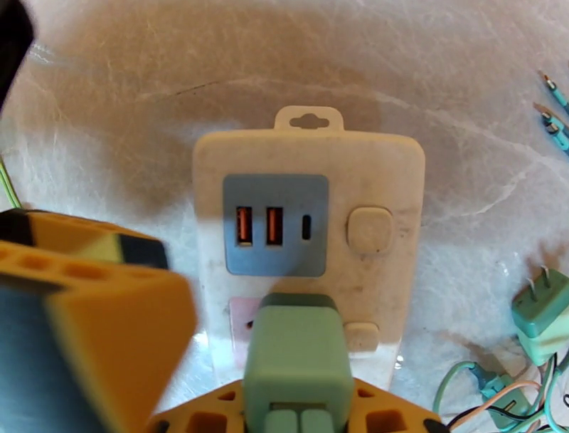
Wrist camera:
### If you stretched a string from pixel <498, 355> straight to pixel <175, 63>, how long would it be? No need to be exact.
262 mm

### Please report the distance between the lens and pixel <206, 105>. No need to be exact.
136 mm

### From pixel <80, 133>, how far is pixel <282, 369>? No need to be exact.
186 mm

### Estimate, in the real 3D scene, the distance from pixel <364, 206> to pixel <297, 350>. No need to be exact.
47 mm

### Work out how far pixel <80, 133> is from the camera's viewpoint. No need to be exact.
147 mm

### Which one is farther, camera-wise: pixel <364, 206> or pixel <297, 350>?
Pixel <364, 206>

### Is the distance from the camera to pixel <282, 369> smaller than the distance from the camera to pixel <175, 63>? True or false?
True

### Depth reading at pixel <498, 355>? No need to be exact.
145 mm

